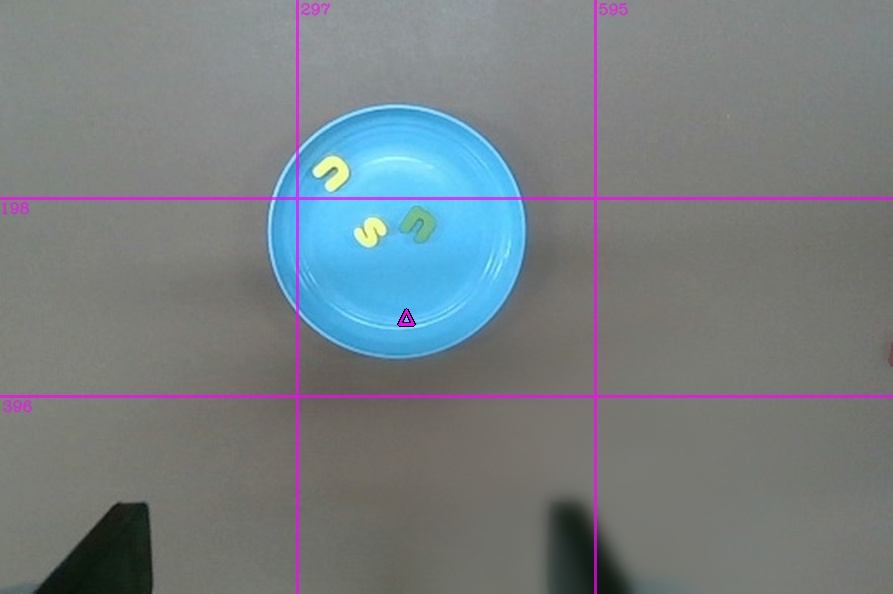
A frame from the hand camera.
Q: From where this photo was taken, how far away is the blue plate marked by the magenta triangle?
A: 21.5 inches
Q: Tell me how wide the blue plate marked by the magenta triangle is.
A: 7.8 inches
